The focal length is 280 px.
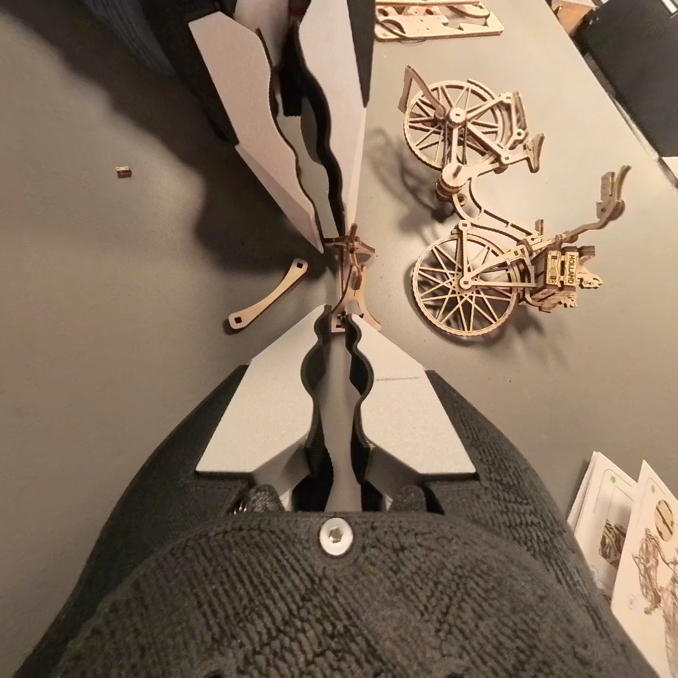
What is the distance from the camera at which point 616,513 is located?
0.159 m

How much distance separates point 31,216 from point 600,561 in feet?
1.108

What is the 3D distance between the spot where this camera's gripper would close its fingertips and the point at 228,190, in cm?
10.2

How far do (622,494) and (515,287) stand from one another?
0.438 ft

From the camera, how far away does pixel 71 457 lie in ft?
0.383

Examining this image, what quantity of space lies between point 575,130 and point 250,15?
32.2 centimetres

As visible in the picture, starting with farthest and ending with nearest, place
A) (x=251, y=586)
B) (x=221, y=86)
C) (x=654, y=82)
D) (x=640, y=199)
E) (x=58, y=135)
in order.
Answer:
(x=654, y=82) → (x=640, y=199) → (x=58, y=135) → (x=221, y=86) → (x=251, y=586)

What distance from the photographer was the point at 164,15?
106 millimetres

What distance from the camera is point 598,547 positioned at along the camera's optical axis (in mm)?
151

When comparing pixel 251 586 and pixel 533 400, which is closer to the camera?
pixel 251 586

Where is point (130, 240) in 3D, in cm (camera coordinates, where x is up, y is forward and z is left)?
(5.2, 14.8, 10.9)

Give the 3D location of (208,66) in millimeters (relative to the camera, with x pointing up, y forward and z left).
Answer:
(110, 115, 53)

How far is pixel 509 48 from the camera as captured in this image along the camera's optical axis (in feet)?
0.984

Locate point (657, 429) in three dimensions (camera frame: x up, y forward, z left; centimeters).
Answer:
(-6.2, 19.5, -21.9)

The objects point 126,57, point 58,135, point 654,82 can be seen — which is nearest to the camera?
point 58,135

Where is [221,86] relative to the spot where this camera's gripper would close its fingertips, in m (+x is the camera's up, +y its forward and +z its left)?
(0.091, -0.035, 0.049)

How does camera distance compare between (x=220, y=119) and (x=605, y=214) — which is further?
(x=605, y=214)

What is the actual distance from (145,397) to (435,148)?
0.258 metres

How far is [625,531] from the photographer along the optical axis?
15.6cm

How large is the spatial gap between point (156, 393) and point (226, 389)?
0.066 meters

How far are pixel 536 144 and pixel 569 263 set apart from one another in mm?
88

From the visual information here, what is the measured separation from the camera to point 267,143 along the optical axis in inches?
5.12

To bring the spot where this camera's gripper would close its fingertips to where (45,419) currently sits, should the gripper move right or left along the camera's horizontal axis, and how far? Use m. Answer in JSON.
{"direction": "left", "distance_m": 0.122}

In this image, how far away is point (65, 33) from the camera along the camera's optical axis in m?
0.176

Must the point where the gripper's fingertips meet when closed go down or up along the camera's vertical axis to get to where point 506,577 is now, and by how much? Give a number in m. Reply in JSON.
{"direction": "down", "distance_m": 0.051}

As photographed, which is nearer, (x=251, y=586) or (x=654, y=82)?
(x=251, y=586)

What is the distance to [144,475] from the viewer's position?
0.210 ft
